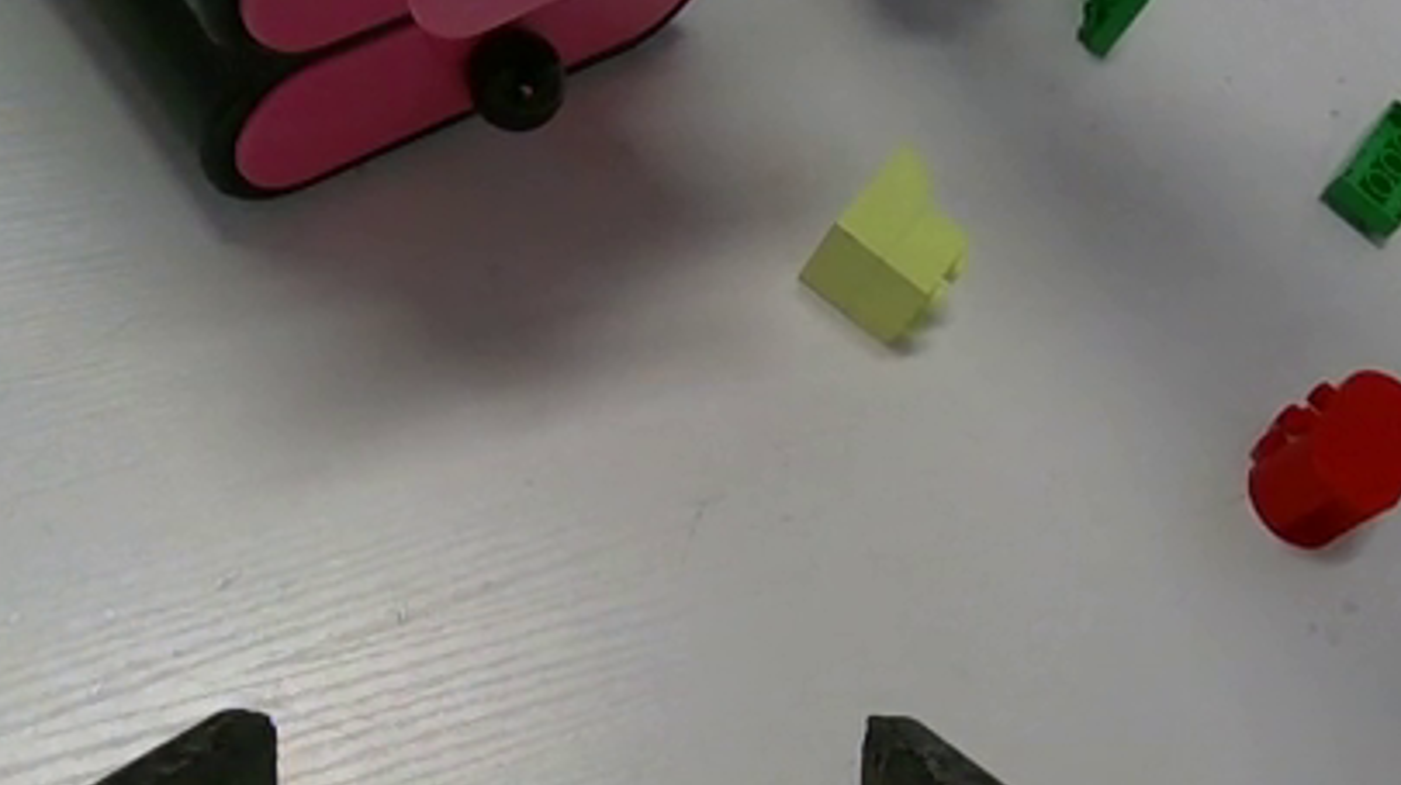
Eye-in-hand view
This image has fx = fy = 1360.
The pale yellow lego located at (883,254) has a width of 42 millimeters.
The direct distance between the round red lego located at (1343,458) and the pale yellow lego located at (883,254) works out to 173 millimeters.
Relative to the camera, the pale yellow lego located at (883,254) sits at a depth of 435 millimeters.
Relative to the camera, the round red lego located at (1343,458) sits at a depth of 455 millimeters.
